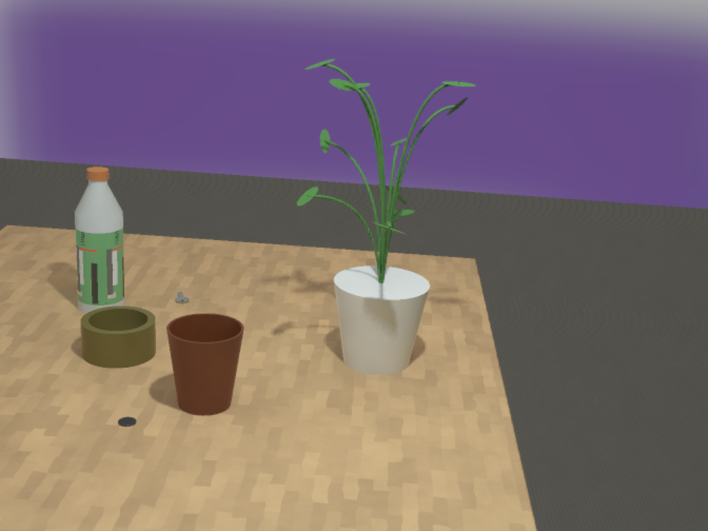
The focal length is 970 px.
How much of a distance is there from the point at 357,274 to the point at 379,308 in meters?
0.09

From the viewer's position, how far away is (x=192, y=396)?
1.14 meters

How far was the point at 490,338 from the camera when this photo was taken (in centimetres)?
141.4

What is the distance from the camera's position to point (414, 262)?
1716mm

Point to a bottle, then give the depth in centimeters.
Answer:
(99, 244), 137.7 centimeters

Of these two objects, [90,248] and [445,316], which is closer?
[90,248]

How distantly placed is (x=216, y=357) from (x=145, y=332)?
0.18m

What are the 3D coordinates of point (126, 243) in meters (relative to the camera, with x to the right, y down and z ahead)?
(-0.401, -0.038, 1.719)

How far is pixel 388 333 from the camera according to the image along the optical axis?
1247 mm

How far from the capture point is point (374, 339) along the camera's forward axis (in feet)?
4.10

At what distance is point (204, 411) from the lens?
3.753 ft

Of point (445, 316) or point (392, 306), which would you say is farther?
point (445, 316)

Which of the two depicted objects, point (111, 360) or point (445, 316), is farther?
point (445, 316)

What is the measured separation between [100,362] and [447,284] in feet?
2.01

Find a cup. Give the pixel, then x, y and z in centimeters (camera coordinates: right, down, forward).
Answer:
[204,361], at (-17.1, 11.1, 111.2)

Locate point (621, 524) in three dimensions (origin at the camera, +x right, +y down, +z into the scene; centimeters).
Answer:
(72.8, 70.5, 262.0)

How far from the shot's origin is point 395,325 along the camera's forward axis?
1243 mm

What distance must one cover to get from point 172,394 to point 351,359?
240 mm

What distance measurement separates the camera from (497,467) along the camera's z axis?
3.523ft
